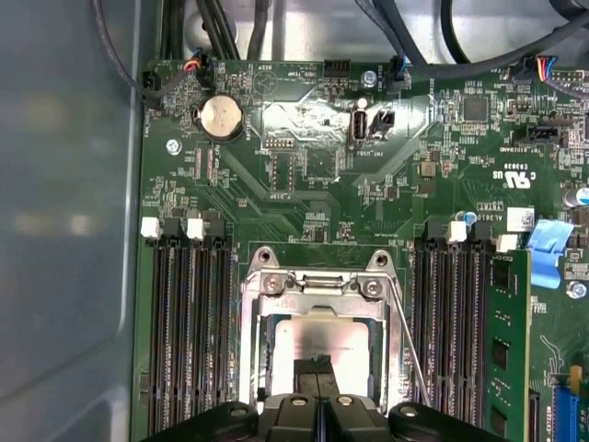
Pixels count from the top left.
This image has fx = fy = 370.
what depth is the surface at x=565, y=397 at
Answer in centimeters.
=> approx. 16.5 centimeters
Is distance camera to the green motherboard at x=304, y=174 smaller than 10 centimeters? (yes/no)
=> no
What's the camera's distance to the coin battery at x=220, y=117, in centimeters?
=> approx. 17.2 centimeters
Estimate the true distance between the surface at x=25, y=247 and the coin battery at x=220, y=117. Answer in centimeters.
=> approx. 9.7 centimeters
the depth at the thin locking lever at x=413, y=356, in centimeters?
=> approx. 17.0 centimeters
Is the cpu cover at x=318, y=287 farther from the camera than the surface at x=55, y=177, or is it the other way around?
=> the cpu cover at x=318, y=287
